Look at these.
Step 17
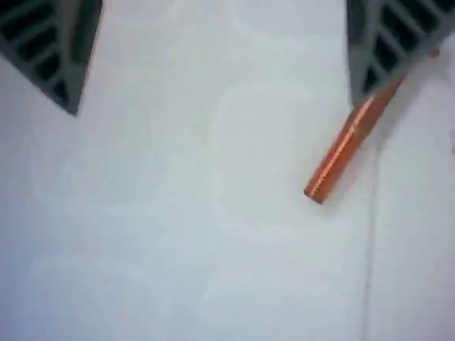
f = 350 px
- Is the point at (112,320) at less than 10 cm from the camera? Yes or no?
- No
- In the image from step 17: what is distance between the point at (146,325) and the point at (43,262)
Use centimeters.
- 9.4 cm
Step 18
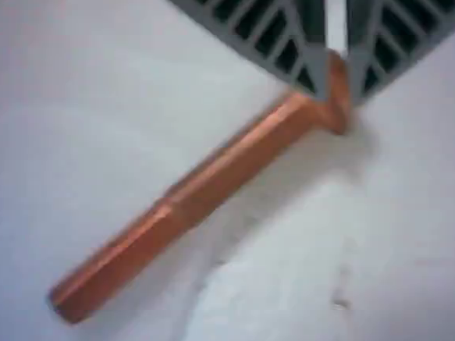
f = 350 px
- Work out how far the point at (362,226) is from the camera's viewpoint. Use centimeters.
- 18.2 cm
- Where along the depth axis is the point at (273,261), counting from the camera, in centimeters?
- 18.9 cm
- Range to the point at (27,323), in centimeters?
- 20.2 cm
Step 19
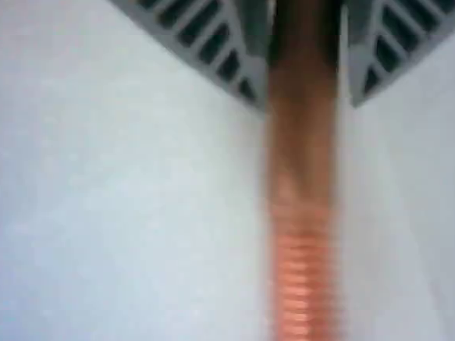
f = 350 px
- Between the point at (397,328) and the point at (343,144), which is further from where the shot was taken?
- The point at (397,328)
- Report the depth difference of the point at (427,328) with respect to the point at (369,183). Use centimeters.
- 2.2 cm
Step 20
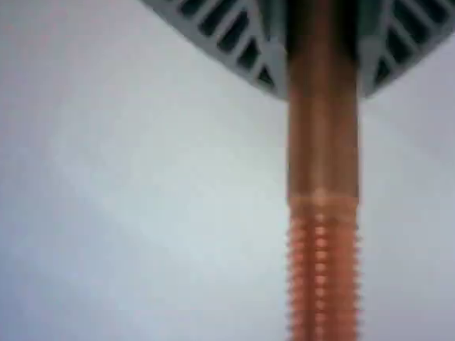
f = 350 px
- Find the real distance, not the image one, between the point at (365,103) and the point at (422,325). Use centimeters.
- 11.0 cm
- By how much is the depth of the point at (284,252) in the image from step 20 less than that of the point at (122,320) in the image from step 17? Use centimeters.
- 9.1 cm
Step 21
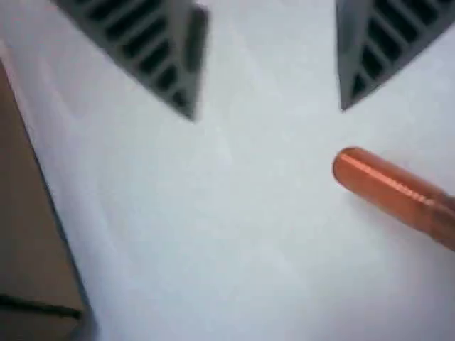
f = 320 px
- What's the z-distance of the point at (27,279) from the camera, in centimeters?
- 14.5 cm
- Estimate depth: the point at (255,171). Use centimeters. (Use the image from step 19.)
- 12.5 cm
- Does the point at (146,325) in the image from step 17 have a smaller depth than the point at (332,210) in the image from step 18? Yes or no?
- No
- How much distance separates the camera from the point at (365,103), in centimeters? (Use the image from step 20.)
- 15.0 cm
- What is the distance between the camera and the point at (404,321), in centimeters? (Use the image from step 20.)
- 17.1 cm
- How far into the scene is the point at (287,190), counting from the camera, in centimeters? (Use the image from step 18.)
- 17.6 cm
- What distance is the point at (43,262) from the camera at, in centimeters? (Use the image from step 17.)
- 27.6 cm
